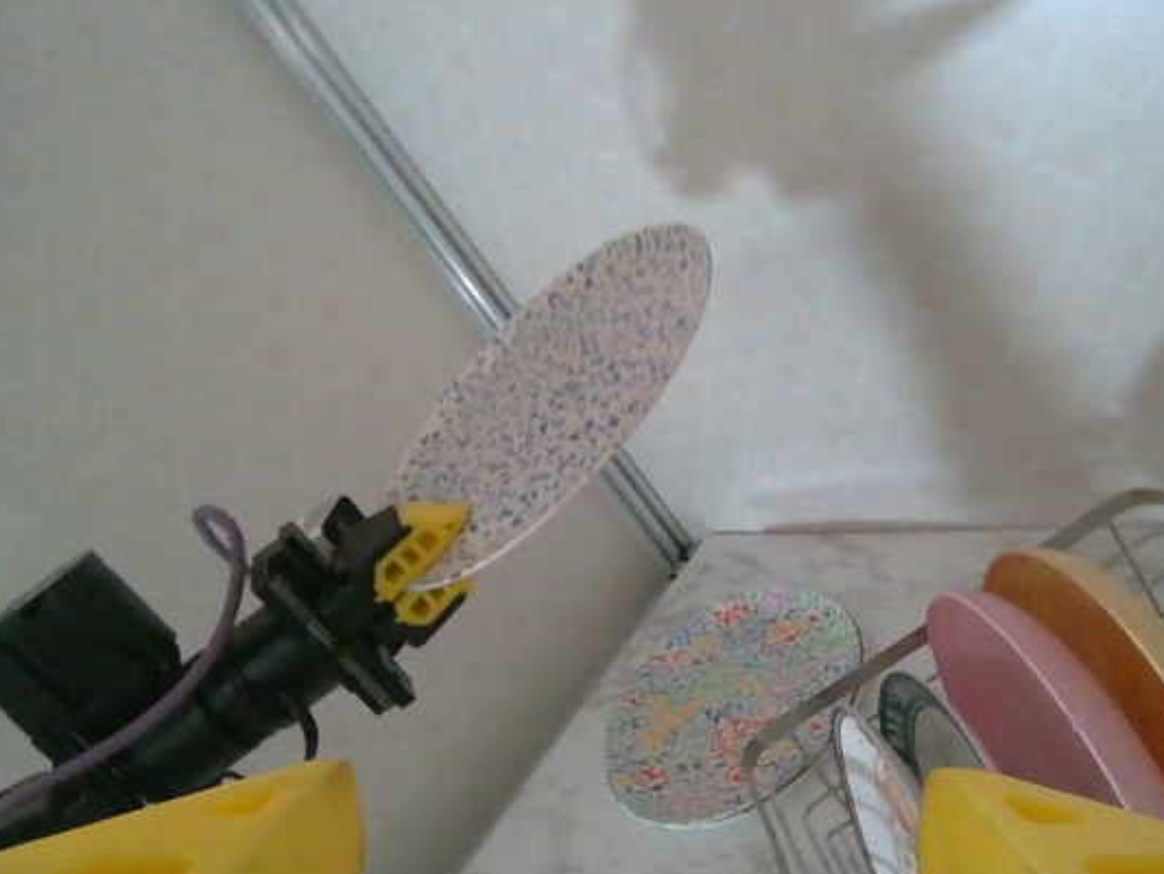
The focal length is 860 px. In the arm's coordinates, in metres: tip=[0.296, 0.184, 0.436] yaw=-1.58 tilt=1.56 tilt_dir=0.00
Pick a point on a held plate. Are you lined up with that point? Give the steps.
Held plate: pixel (560, 394)
Where the gripper would land if it went straight down: below the image
Error right in the image ≈ -0.083 m
Error up in the image ≈ 0.365 m
Image right, in the arm's axes = (cos(yaw), sin(yaw)) = (cos(-1.58), sin(-1.58)) = (-0.009, -1.000)
Image up, in the arm's axes = (-sin(yaw), cos(yaw)) = (1.000, -0.009)
Move = error right × image right + error up × image up = -0.083 × (-0.009, -1.000) + 0.365 × (1.000, -0.009) = (0.366, 0.080) m
Target = tip + move = (0.296, 0.184) + (0.366, 0.080) = (0.662, 0.264) m
Length of the move = √(0.366² + 0.080²) = 0.375 m
Lined up (within 0.02 m)? 0.375 ≥ 0.02, so no
